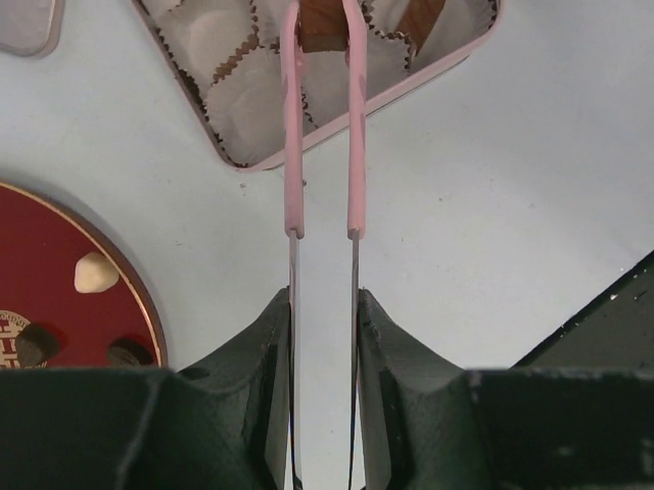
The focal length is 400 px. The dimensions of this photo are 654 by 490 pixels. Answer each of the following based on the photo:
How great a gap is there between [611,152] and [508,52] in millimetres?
98

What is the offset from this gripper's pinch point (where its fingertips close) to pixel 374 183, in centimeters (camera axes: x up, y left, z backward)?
(6.4, -3.3, -13.7)

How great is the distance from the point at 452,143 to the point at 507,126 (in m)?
0.038

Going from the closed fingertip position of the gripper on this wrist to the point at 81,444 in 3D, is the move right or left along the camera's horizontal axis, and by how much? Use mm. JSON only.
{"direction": "left", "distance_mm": 18}

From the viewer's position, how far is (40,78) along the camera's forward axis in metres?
0.291

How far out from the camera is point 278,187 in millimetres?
294

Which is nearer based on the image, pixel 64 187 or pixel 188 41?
pixel 188 41

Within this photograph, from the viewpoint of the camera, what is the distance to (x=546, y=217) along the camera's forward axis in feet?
0.925

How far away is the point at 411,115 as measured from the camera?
0.900 feet

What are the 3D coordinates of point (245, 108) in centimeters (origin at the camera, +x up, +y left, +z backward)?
(9.6, 5.8, -27.3)

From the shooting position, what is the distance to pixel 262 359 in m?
0.083

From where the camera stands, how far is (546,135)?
27.0 centimetres

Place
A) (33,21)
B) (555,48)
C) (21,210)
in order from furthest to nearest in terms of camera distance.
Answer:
(21,210), (33,21), (555,48)

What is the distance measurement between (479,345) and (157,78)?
0.311 metres

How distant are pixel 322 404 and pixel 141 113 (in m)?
0.267

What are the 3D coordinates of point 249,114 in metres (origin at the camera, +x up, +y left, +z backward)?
(0.092, 0.056, -0.275)

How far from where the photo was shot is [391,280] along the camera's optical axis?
30.2 cm

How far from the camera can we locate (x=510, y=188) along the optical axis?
28.0 cm

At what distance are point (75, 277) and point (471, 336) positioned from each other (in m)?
0.309

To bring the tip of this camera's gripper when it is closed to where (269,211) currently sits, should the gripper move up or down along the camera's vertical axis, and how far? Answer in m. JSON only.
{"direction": "up", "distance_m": 0.045}

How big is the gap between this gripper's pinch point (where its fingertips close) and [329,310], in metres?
0.165

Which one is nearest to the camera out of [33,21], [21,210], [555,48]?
[555,48]

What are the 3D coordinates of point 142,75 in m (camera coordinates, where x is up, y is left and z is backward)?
(0.124, 0.135, -0.284)

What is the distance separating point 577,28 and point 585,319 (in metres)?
0.201

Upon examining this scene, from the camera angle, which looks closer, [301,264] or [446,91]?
[446,91]

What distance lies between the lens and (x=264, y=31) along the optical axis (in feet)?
0.797

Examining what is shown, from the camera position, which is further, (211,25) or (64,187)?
(64,187)
